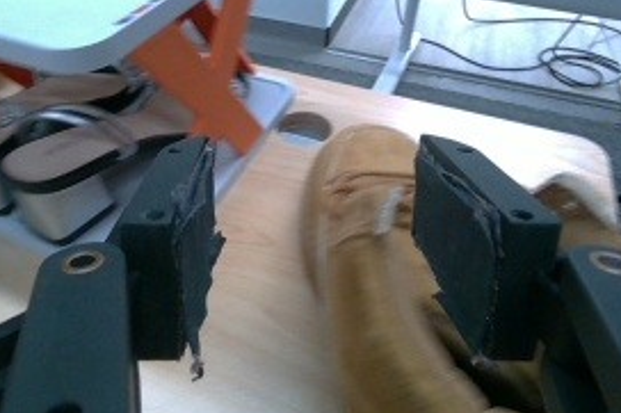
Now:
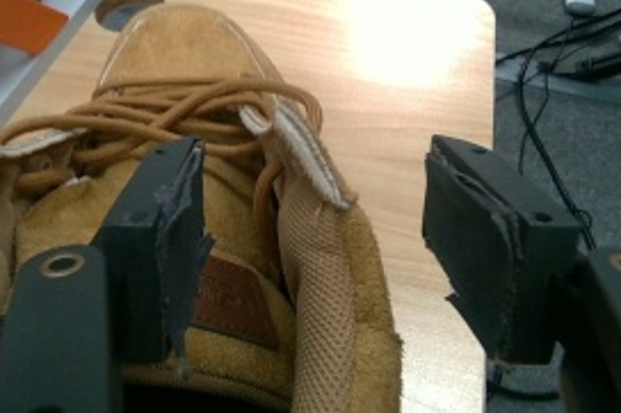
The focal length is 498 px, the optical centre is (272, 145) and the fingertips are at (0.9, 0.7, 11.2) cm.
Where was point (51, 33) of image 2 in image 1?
[253, 140]
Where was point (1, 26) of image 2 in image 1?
[234, 129]
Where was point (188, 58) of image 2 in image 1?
[396, 161]
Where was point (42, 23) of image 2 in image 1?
[251, 132]
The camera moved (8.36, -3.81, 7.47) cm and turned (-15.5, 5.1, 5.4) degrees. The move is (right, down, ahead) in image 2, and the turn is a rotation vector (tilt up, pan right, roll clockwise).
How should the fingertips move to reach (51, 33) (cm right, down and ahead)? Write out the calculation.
Match in image 1: (253, 140)
Lens distortion: small
Corrected for the turn = (253, 140) rotated by (15.5, -5.1, -5.4) degrees = (199, 5)
Parallax in x = 199 - 51 = 148 px
Pixels from centre = 199 - 272 = -73 px
Depth = (focal length × move right - pixels from centre × move ahead) / parallax = (498 × 8.36 - (-73) × 7.47) / 148 = (4163.28 - (-545.31)) / 148 = 4708.59 / 148 = 31.8 cm
Right of the camera = (x - centre x) × depth / focal length = (51 - 272) × 31.8 / 498 = -14.1 cm
Down from the camera = (y - centre y) × depth / focal length = (33 - 145) × 31.8 / 498 = -7.2 cm
From the fingertips = (right, down, depth) - fingertips = (-14.1, -7.2, 31.8) - (0.9, 0.7, 11.2) = (-15.0, -7.9, 20.6) cm
Would closing now pinch that exact spot? no
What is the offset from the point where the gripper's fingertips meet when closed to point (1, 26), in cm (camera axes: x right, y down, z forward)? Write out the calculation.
Match in image 1: (234, 129)
Lens distortion: small
Corrected for the turn = (234, 129) rotated by (15.5, -5.1, -5.4) degrees = (178, -5)
Parallax in x = 178 - 1 = 177 px
Pixels from centre = 178 - 272 = -94 px
Depth = (focal length × move right - pixels from centre × move ahead) / parallax = (498 × 8.36 - (-94) × 7.47) / 177 = (4163.28 - (-702.18)) / 177 = 4865.46 / 177 = 27.5 cm
Right of the camera = (x - centre x) × depth / focal length = (1 - 272) × 27.5 / 498 = -15.0 cm
Down from the camera = (y - centre y) × depth / focal length = (26 - 145) × 27.5 / 498 = -6.6 cm
From the fingertips = (right, down, depth) - fingertips = (-15.0, -6.6, 27.5) - (0.9, 0.7, 11.2) = (-15.9, -7.3, 16.3) cm
Would closing now pinch that exact spot? no
